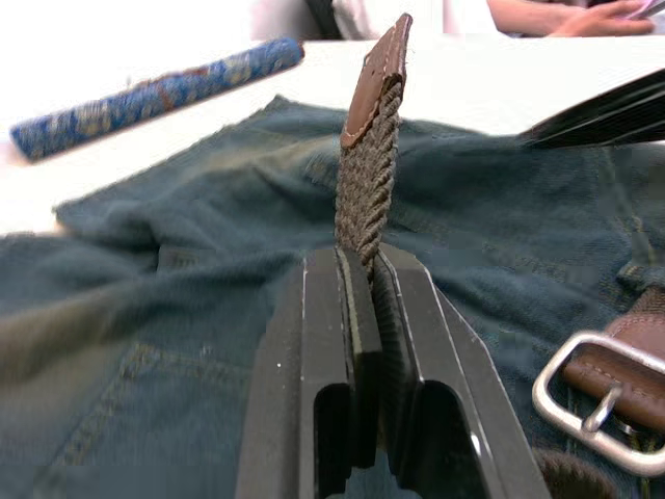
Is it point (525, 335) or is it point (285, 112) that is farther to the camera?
point (285, 112)

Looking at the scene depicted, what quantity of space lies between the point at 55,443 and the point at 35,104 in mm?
519

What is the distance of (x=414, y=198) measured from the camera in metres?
0.26

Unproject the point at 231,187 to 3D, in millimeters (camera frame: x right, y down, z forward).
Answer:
(-70, -42, 284)

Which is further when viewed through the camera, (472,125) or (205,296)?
(472,125)

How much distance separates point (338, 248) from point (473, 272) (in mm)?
139

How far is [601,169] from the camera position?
0.24 metres

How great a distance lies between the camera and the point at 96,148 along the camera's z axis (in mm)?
508

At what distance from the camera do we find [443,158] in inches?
10.37

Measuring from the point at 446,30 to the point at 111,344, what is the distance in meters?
0.84

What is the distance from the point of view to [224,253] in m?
0.24

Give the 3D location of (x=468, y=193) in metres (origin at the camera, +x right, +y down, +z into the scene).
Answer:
(0.086, -0.034, 0.255)

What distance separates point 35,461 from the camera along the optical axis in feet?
0.56

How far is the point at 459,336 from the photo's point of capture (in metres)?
0.06

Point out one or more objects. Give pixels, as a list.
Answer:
- braided belt (366,176)

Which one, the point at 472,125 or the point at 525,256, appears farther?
the point at 472,125

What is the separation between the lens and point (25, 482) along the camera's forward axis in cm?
16.6

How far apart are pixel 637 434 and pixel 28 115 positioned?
67.2 cm
